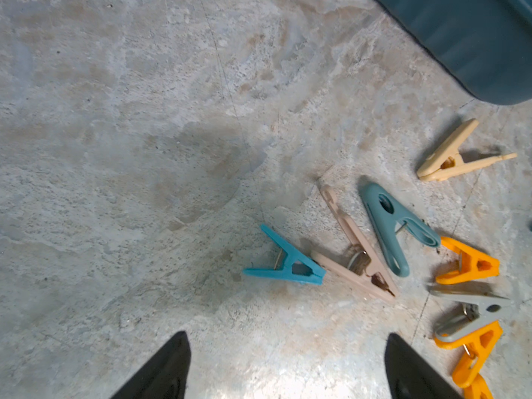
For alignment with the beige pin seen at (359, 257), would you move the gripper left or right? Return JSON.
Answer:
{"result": "right"}
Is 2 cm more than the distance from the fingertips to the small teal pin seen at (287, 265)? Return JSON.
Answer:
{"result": false}
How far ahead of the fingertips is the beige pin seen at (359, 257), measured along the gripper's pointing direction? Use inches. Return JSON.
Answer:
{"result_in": 2.6}
